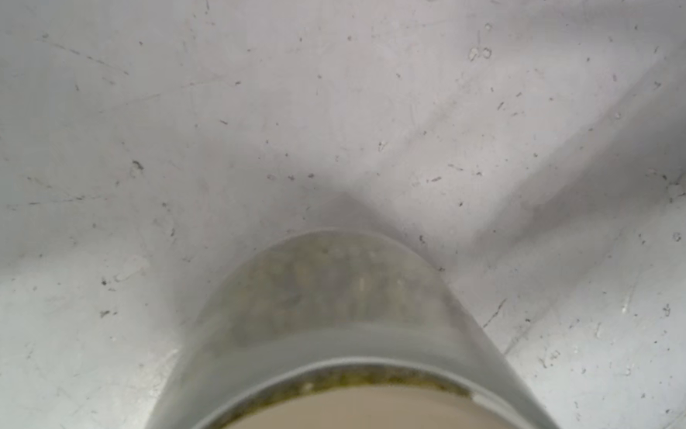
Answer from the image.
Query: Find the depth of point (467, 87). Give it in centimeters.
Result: 17.0 centimeters.
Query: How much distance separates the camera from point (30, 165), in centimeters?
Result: 13.7 centimeters.
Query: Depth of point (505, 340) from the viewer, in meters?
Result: 0.197 meters.
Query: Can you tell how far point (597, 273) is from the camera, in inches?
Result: 8.0 inches.
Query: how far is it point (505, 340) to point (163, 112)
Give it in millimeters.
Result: 140 millimeters.
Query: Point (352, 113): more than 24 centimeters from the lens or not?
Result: No.
